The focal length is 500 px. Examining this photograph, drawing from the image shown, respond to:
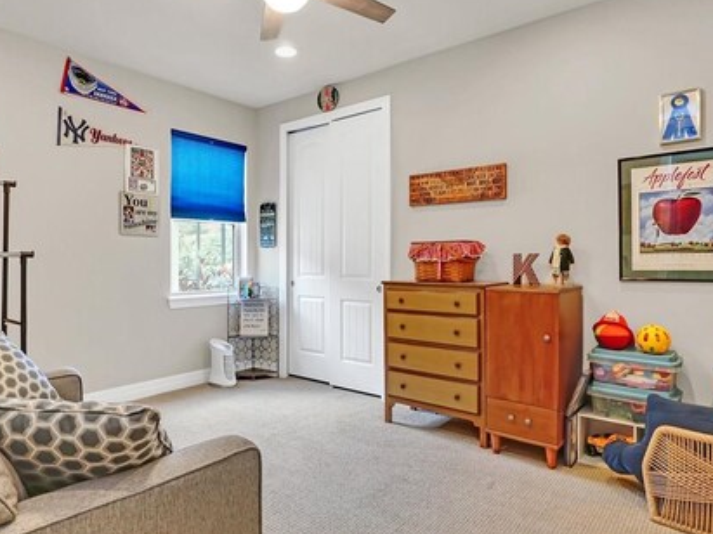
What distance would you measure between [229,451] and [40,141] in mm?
3104

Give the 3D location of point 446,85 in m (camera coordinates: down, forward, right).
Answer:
(-1.32, 3.72, 0.64)

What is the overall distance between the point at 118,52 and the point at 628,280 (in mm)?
3686

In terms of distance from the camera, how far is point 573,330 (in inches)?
119

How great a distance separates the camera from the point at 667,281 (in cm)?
295

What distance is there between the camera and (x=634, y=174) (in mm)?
3009

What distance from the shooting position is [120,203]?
3757 millimetres

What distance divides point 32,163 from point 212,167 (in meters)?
1.54

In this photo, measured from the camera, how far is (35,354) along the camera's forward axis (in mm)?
3246

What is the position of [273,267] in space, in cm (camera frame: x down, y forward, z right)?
(1, 481, -82)

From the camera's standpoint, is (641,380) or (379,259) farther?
(379,259)

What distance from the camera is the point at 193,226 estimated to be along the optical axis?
14.5 ft

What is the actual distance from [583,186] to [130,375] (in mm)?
3490

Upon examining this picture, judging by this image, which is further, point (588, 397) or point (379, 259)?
point (379, 259)

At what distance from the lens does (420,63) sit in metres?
3.84

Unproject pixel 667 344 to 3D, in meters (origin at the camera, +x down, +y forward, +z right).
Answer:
(0.41, 2.85, 1.63)

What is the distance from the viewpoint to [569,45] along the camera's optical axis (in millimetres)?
3208

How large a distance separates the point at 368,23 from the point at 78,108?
2.15 m

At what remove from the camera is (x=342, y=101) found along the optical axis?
428cm

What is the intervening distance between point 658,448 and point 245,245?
367 centimetres

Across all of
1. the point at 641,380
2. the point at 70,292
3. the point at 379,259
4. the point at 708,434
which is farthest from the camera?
the point at 379,259

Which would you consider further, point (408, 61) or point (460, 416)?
point (408, 61)

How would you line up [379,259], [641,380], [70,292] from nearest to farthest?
[641,380] < [70,292] < [379,259]
